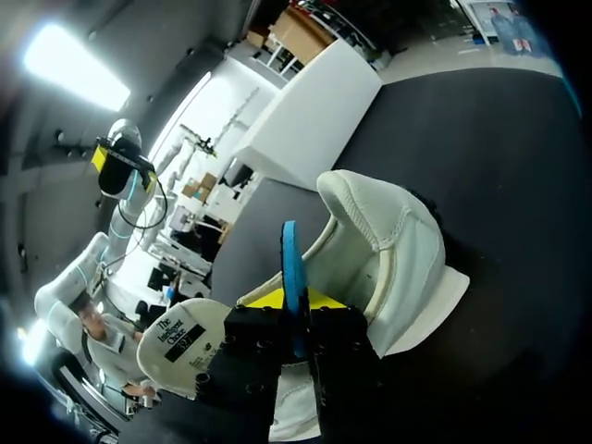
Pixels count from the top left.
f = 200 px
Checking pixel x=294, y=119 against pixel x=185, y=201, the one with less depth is pixel x=294, y=119.
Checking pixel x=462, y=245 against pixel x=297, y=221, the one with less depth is pixel x=462, y=245.
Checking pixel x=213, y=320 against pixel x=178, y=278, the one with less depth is pixel x=213, y=320.
